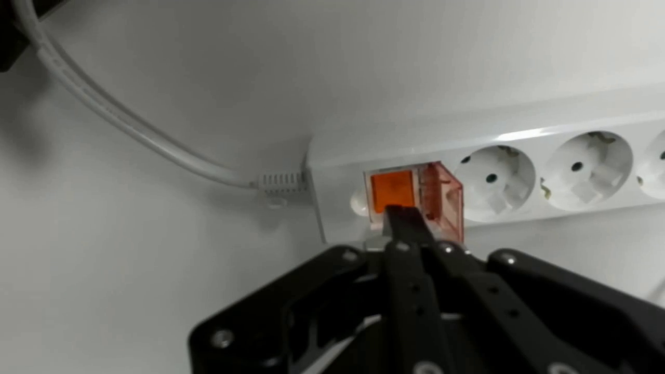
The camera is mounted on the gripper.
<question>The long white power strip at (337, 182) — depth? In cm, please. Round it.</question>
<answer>Close to 19cm.</answer>
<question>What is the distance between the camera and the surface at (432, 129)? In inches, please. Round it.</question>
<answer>Around 8in.</answer>
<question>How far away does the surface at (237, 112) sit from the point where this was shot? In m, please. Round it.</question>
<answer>0.21m or so.</answer>
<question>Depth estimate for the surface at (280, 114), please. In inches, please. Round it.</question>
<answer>About 8in.</answer>
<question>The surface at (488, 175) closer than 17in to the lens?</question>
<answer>Yes</answer>
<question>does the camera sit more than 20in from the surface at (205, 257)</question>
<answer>No</answer>
